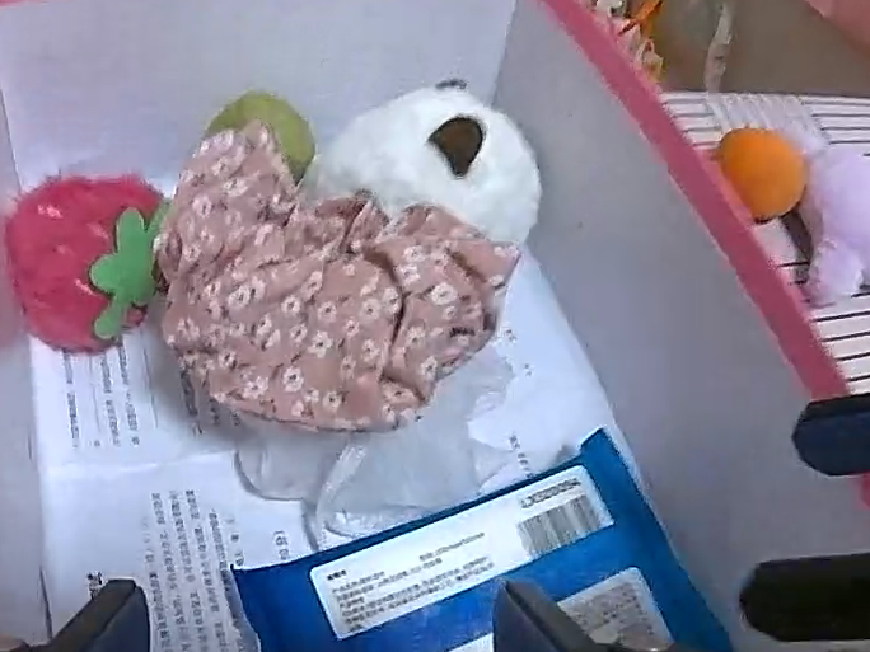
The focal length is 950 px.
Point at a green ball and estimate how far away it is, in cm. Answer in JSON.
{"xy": [265, 130], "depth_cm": 26.4}
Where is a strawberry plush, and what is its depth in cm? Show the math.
Position in the image: (80, 263)
Endpoints: (85, 176), (85, 352)
Size in pixels = 352 − 176 = 176 px
Real size ≈ 6.1 cm
Distance = focal length × real size / size in pixels = 950 × 6.1 / 176 = 32.9 cm
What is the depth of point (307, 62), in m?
0.344
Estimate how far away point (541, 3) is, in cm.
32.3
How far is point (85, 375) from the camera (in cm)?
32.4
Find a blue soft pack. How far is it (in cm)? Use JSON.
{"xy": [462, 632], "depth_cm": 26.1}
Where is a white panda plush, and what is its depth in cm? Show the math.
Position in the image: (436, 168)
Endpoints: (342, 127), (540, 181)
Size in pixels = √((540 − 342)² + (181 − 127)²) = 205 px
Real size ≈ 7.2 cm
Distance = focal length × real size / size in pixels = 950 × 7.2 / 205 = 33.4 cm
